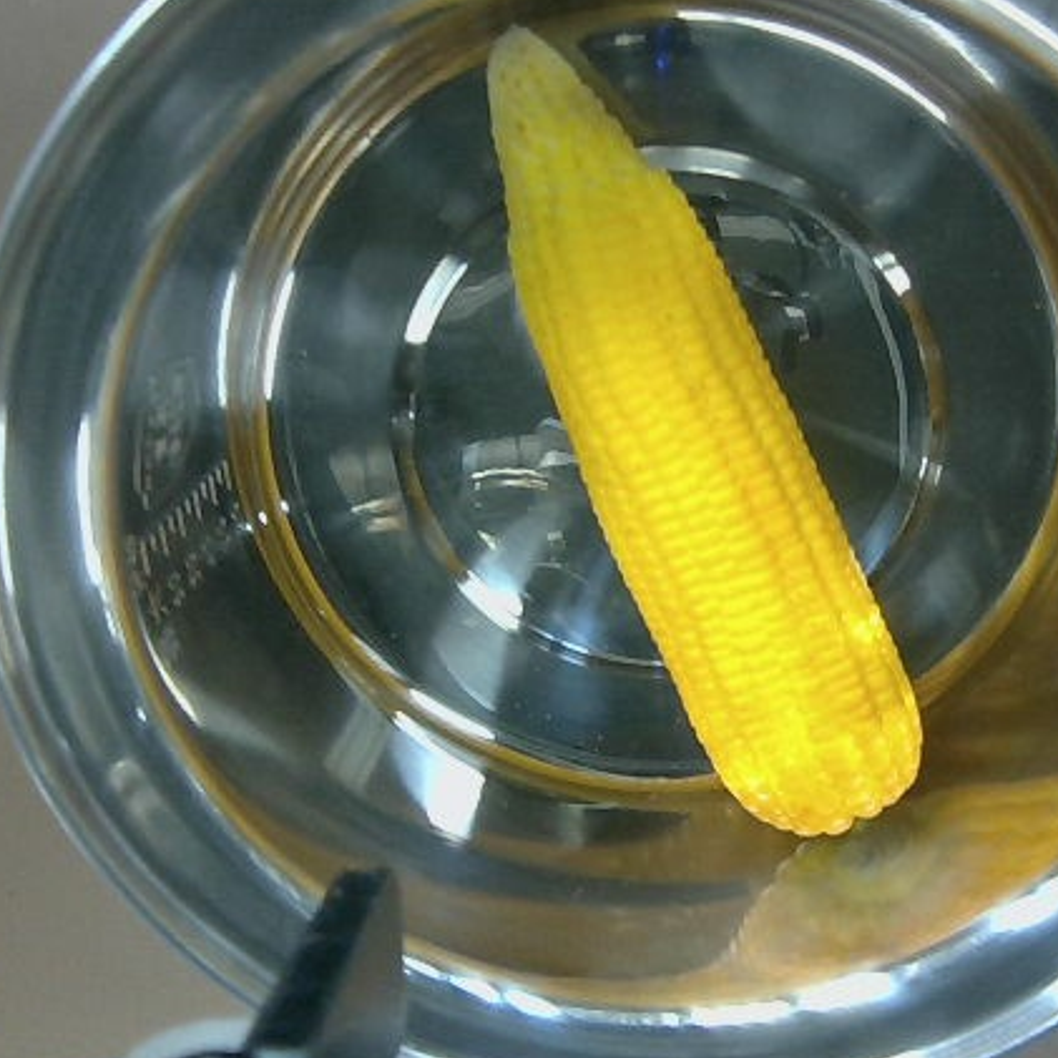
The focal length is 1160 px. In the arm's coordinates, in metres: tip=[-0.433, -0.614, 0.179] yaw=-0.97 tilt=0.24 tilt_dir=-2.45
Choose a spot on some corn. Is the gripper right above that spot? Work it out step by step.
Corn: pixel (717, 518)
Where the gripper would land: (705, 619)
Gap right in the image ≈ 0.002 m
Gap up in the image ≈ 0.021 m
Image right, in the arm's axes = (cos(yaw), sin(yaw)) = (cos(-0.97), sin(-0.97)) = (0.565, -0.825)
Image up, in the arm's axes = (-sin(yaw), cos(yaw)) = (0.825, 0.565)
Move = gap right · image right + gap up · image up = 0.002 · (0.565, -0.825) + 0.021 · (0.825, 0.565) = (0.018, 0.010) m
New position = tip + move = (-0.433, -0.614) + (0.018, 0.010) = (-0.415, -0.604) m
Length of the move = √(0.018² + 0.010²) = 0.021 m
Lined up (within 0.02 m)? 0.021 ≥ 0.02, so no
